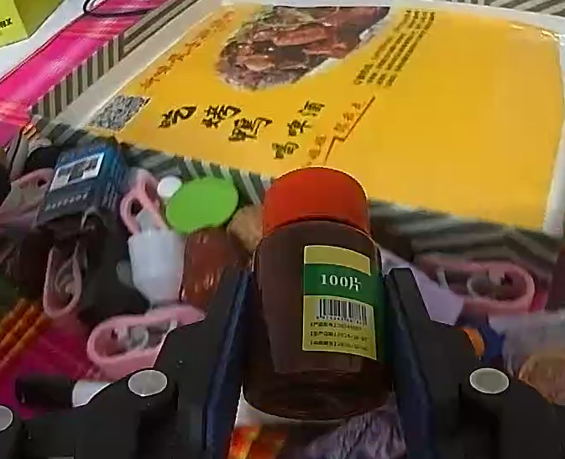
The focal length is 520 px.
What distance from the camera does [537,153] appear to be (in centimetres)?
23.8

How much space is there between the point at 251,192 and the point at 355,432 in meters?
0.112

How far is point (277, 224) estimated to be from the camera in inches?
4.73

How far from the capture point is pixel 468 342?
3.67 inches

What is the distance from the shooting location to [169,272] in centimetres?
21.3

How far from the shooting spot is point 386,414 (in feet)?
0.542

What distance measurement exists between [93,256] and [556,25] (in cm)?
32.7

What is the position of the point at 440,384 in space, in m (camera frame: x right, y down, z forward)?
(0.026, 0.027, 0.081)

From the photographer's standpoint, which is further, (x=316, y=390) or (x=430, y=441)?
(x=316, y=390)

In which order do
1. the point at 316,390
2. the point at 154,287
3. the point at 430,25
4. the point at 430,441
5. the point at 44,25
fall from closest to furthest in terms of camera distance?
the point at 430,441
the point at 316,390
the point at 154,287
the point at 430,25
the point at 44,25

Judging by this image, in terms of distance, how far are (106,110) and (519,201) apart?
0.279m

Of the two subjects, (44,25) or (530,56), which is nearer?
(530,56)

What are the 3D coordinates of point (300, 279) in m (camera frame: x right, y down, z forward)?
(0.004, 0.010, 0.106)

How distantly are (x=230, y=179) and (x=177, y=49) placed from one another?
0.213m

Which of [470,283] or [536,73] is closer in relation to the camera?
[470,283]

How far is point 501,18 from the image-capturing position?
32.5 cm

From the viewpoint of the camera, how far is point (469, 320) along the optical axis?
0.172m

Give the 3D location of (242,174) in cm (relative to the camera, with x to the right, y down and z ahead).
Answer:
(-1.8, -2.4, 22.6)

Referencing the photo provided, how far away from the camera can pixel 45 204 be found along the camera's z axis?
0.744 feet

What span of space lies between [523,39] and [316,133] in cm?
16.6

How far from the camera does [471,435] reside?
73 millimetres

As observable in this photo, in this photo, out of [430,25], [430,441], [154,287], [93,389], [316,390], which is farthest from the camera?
[430,25]

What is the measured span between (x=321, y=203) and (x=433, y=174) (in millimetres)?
140
